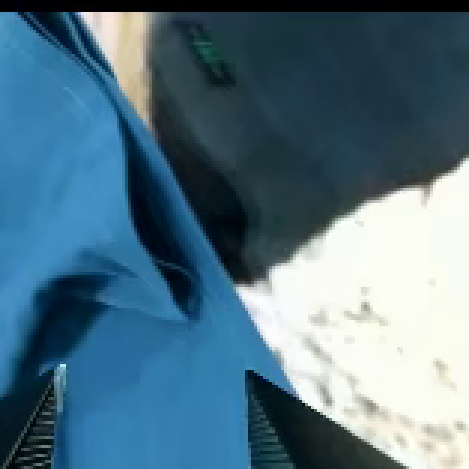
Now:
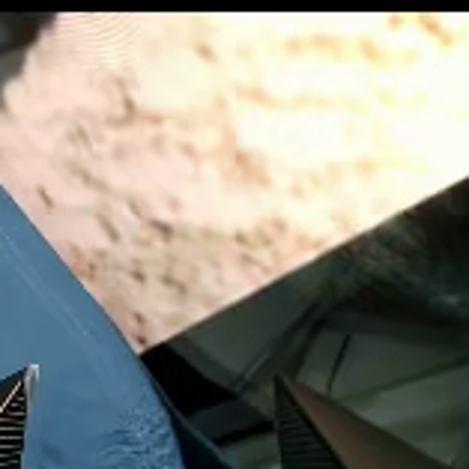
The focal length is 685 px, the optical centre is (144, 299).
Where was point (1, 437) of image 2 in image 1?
on the gripper
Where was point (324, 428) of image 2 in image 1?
on the gripper
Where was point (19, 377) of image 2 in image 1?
on the gripper
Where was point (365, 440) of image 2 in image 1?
on the gripper
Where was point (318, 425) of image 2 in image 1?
on the gripper
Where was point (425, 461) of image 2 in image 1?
on the gripper
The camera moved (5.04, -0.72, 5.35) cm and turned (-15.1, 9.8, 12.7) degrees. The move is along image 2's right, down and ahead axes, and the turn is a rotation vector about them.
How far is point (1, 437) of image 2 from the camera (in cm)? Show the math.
In image 1: it moves with the camera, so can't triangulate
Depth ≈ 17.1 cm
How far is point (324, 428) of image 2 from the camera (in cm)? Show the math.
In image 1: it moves with the camera, so can't triangulate
Depth ≈ 15.9 cm
